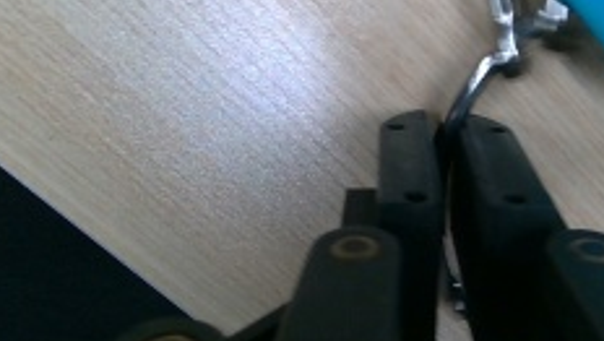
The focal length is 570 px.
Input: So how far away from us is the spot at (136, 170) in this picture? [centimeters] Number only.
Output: 11.8
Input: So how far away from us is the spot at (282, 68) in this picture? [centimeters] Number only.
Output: 10.6
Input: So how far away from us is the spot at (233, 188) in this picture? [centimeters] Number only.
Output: 11.6
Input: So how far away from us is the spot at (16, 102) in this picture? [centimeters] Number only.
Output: 11.6
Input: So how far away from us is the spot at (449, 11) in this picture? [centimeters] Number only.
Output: 9.7
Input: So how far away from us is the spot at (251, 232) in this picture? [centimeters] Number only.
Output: 12.0
